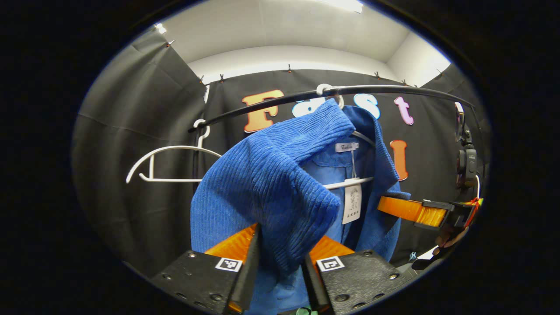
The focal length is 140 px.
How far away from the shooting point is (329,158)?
206mm

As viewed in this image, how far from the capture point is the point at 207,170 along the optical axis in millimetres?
813

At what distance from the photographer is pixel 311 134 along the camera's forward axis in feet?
0.403

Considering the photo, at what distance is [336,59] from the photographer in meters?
0.938

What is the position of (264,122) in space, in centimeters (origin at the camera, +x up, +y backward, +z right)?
(25.3, -80.7, -8.9)

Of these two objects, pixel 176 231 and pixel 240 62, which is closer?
pixel 176 231

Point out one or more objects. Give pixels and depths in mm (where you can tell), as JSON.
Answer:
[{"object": "empty white hanger", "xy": [166, 148]}, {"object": "paper tag", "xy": [352, 203], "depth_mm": 195}, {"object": "black rail", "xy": [264, 104], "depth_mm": 257}, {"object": "stand", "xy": [373, 90], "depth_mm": 174}, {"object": "blue corduroy jacket", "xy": [271, 184], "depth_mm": 97}]

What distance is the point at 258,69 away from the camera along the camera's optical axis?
0.969 meters

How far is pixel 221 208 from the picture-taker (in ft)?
0.381

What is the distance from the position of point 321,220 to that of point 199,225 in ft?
0.357

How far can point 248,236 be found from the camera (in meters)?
0.097

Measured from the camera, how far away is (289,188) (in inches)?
3.63

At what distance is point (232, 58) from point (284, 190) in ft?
5.333

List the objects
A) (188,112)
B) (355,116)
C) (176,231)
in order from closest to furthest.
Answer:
(355,116) → (176,231) → (188,112)

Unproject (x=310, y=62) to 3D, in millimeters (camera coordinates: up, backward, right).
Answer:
(999, -952, 288)

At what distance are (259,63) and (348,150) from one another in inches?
51.60

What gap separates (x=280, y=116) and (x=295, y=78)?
0.392 m

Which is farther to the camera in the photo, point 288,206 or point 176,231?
point 176,231
